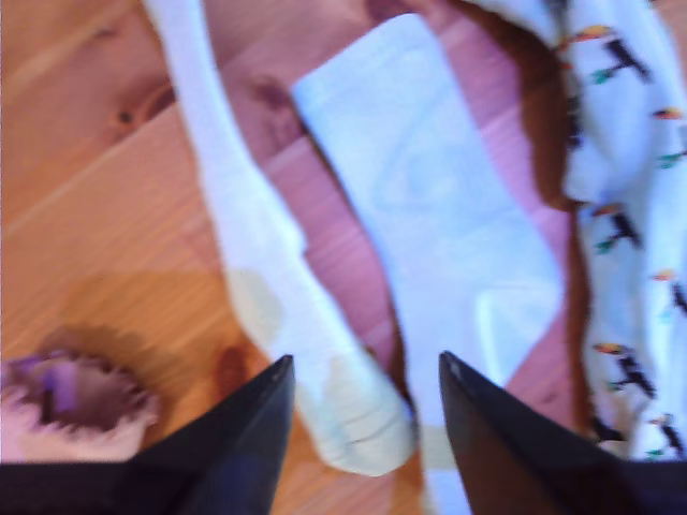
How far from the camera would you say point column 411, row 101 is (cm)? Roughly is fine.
The depth is 20 cm.
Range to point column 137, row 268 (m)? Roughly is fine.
It's roughly 0.23 m from the lens.
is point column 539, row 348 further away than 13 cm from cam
yes
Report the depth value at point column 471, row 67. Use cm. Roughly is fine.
Approximately 23 cm.
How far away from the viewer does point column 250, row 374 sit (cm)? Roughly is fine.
23 cm or so.
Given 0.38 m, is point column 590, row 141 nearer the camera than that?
yes
